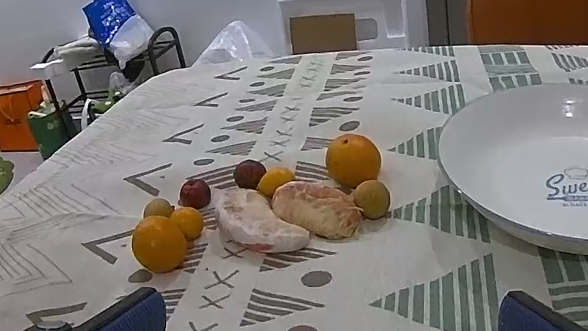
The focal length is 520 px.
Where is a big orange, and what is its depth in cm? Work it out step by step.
Position in the image: (350, 156)
Endpoints: (327, 169), (378, 149)
Size in the image = sqrt((378 - 327)^2 + (169 - 149)^2) = 55 px
Real size: about 4.1 cm
Depth = focal length * real size / size in the image = 520 * 4.1 / 55 = 38.8 cm
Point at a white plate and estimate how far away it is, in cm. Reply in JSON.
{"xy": [576, 168], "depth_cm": 36.1}
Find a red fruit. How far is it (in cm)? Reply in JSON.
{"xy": [195, 190], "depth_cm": 40.0}
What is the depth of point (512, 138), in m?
0.398
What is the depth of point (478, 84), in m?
0.513
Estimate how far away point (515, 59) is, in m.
0.560
